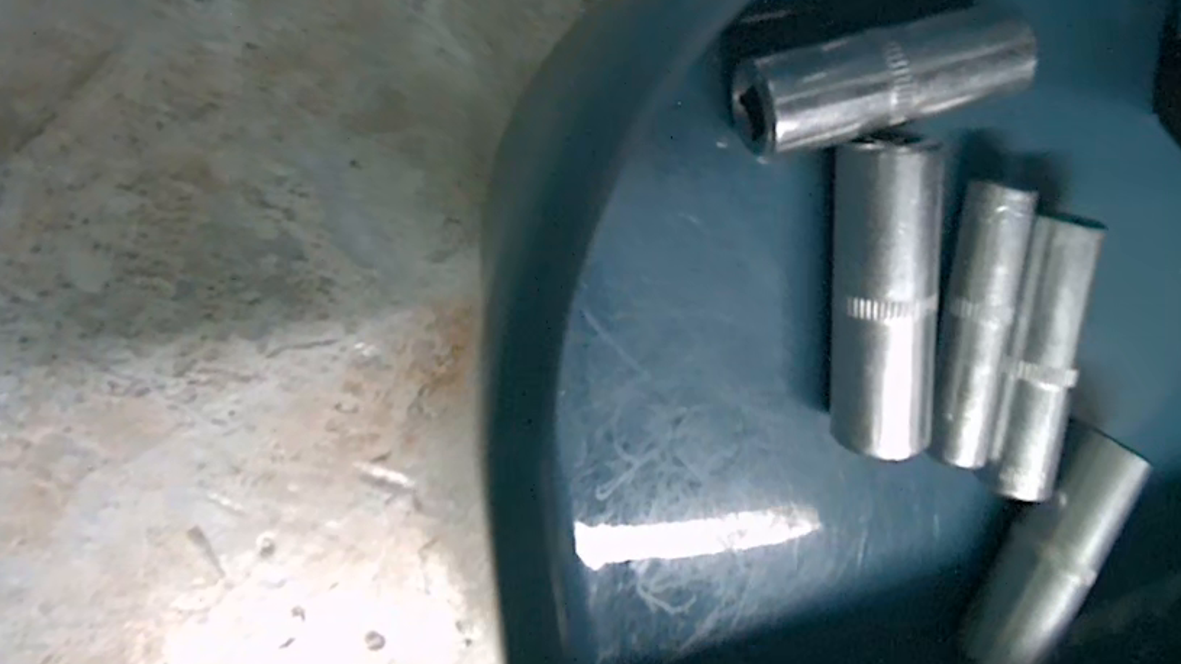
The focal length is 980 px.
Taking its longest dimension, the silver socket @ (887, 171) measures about five centimetres.
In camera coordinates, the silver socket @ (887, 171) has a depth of fifteen centimetres.
